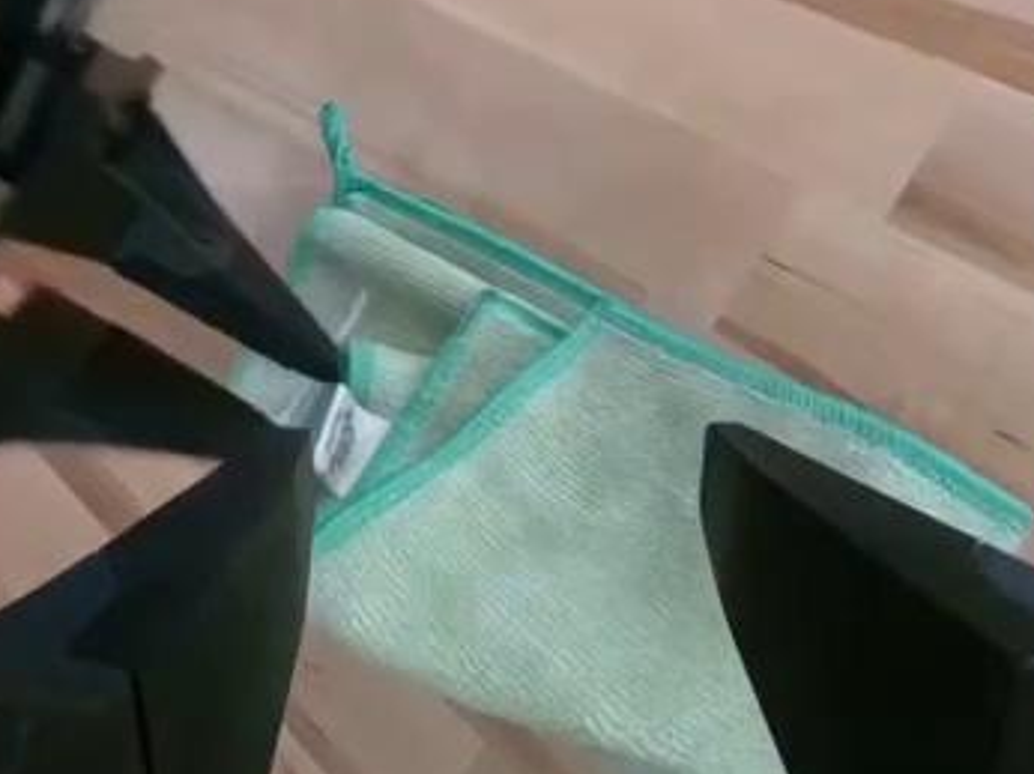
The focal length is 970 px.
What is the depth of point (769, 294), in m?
0.262
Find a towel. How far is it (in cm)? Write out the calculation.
Position in the image: (512, 578)
Edge pixels: (461, 700), (672, 328)
Span in the image = √((672 - 461)² + (700 - 328)²) = 428 px
Real span ≈ 12.4 cm
Distance = focal length × real span / span in the image = 970 × 12.4 / 428 = 28.1 cm
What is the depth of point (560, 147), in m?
0.301
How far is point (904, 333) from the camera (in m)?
0.245
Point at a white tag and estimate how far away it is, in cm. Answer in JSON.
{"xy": [354, 431], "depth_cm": 31.1}
